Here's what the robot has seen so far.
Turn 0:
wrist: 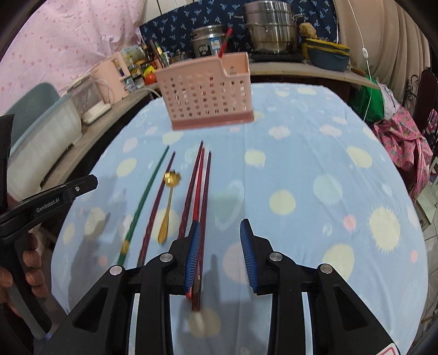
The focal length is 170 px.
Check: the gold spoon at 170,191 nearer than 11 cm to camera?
Nope.
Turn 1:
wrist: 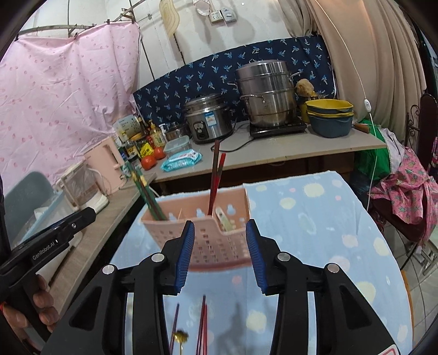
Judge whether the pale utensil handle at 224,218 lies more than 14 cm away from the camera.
Yep.
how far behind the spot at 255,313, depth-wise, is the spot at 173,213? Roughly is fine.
About 11 cm.
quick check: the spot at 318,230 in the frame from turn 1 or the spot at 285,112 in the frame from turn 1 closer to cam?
The spot at 318,230 in the frame from turn 1.
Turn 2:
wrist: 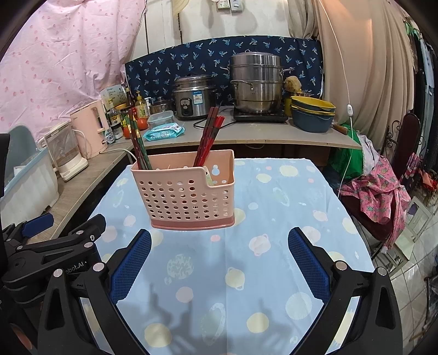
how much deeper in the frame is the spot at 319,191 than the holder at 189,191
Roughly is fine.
About 12 cm.
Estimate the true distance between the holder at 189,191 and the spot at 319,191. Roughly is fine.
About 35 cm.
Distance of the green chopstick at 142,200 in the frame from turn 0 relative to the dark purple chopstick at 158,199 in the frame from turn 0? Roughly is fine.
About 3 cm.
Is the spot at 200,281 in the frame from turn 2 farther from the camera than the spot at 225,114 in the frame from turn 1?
Nope.
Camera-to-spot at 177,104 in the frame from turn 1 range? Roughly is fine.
About 112 cm.
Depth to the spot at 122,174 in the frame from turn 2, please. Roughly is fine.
About 54 cm.
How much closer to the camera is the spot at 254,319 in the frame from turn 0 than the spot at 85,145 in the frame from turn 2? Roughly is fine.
45 cm.
